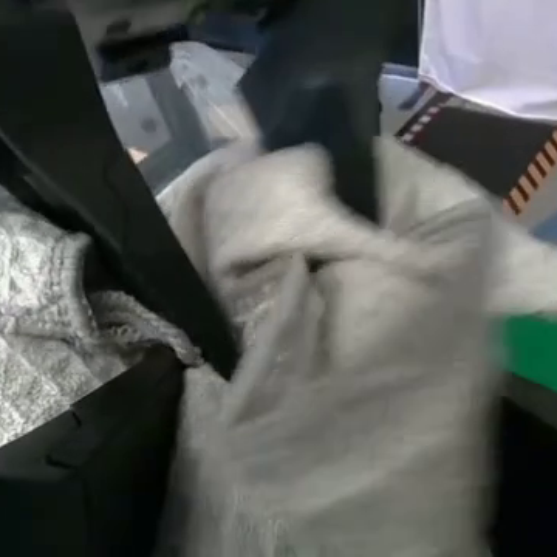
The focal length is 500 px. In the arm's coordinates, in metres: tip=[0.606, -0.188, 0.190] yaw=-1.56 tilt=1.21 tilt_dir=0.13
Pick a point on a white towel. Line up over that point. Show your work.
White towel: at (223, 406)
Going straight down, the gripper lands at: (306, 370)
Gap right in the image: about -0.011 m
Gap up in the image: about -0.019 m
Image right, in the arm's axes = (cos(yaw), sin(yaw)) = (cos(-1.56), sin(-1.56)) = (0.011, -1.000)
Image up, in the arm's axes = (-sin(yaw), cos(yaw)) = (1.000, 0.011)
Move = gap right * image right + gap up * image up = -0.011 * (0.011, -1.000) + (-0.019) * (1.000, 0.011) = (-0.019, 0.011) m
Goal = tip + move = (0.606, -0.188) + (-0.019, 0.011) = (0.587, -0.177) m
Length of the move = sqrt((-0.019)^2 + 0.011^2) = 0.022 m
Lined up already (within 0.02 m)? 0.022 >= 0.02, so no
